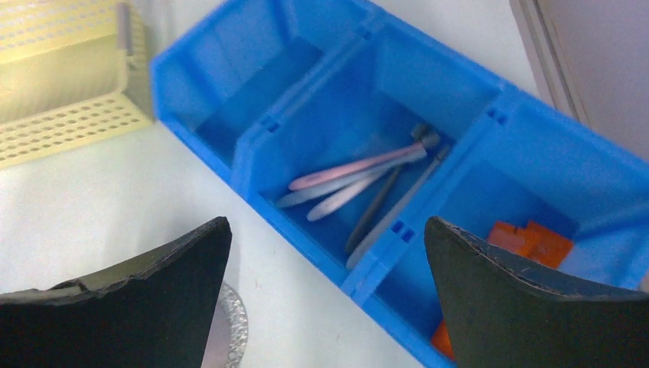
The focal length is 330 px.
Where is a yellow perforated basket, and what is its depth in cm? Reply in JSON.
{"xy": [75, 91], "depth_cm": 47.4}
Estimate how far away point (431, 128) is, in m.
0.396
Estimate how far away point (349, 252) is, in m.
0.355
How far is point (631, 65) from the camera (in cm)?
37.6
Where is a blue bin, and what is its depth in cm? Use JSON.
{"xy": [301, 82], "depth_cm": 31.1}
